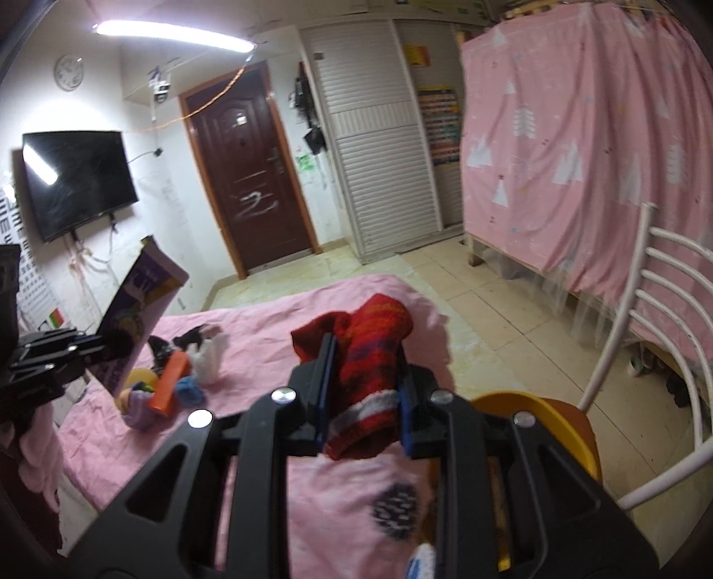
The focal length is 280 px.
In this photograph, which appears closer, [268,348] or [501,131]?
[268,348]

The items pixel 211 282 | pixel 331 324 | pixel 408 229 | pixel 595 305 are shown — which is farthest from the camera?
pixel 211 282

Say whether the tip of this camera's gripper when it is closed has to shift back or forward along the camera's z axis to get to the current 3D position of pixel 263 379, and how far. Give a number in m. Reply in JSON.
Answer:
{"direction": "forward", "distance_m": 0.145}

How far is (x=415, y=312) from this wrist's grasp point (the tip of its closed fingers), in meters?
0.245

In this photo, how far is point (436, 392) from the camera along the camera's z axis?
8.2 centimetres

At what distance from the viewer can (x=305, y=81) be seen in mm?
1572

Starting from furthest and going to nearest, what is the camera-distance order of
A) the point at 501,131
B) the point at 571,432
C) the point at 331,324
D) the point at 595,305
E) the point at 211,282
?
the point at 211,282
the point at 501,131
the point at 595,305
the point at 571,432
the point at 331,324

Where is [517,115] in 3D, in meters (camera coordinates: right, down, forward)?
(0.780, -0.829, 1.024)

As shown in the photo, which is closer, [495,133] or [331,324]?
[331,324]

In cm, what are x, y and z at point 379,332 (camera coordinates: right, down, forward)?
(0.7, 1.9, 10.0)

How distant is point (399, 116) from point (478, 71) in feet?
2.543

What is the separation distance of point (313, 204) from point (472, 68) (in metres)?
1.866

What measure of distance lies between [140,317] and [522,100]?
1546 mm

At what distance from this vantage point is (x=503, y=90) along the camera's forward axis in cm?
103.4

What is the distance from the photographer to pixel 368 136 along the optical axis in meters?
1.839

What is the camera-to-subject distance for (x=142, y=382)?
0.238 metres

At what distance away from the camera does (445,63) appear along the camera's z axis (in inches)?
67.09

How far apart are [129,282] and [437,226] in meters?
2.340

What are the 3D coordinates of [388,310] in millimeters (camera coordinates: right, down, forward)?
(11, 12, 111)

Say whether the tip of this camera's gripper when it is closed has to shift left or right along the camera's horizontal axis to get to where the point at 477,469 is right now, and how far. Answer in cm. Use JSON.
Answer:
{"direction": "right", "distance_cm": 2.7}

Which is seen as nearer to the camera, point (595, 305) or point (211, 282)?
point (595, 305)

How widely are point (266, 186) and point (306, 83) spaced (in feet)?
3.647

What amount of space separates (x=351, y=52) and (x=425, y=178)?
3.908 ft

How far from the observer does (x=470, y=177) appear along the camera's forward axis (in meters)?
1.503

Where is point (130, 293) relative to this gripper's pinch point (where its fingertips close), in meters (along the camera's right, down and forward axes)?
(-0.157, -0.028, 0.007)

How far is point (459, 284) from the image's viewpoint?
5.523 ft

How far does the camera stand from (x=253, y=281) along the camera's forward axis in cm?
254.7
